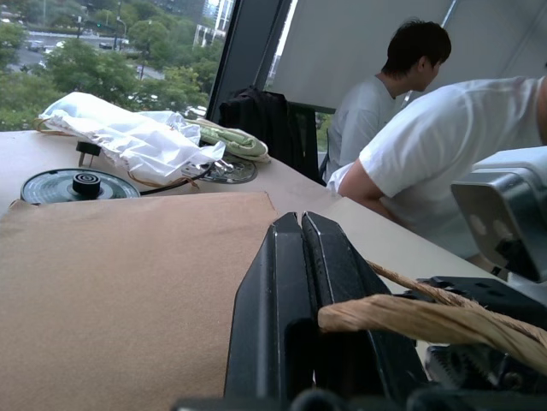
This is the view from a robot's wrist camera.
**Question:** Work out how far the spot at pixel (72, 391) is from the camera's viewpoint. Answer in a sentence.
**Answer:** The spot at pixel (72, 391) is at a depth of 12.5 cm.

**Question:** What distance is the spot at pixel (150, 217) from the camera at? Answer in a sentence.
**Answer:** In this image, the depth of the spot at pixel (150, 217) is roughly 21.9 cm.

**Question:** Compute the depth difference, the spot at pixel (316, 189) minus the spot at pixel (64, 247). Answer in a sentence.
**Answer:** Depth-wise, the spot at pixel (316, 189) exceeds the spot at pixel (64, 247) by 51.5 cm.

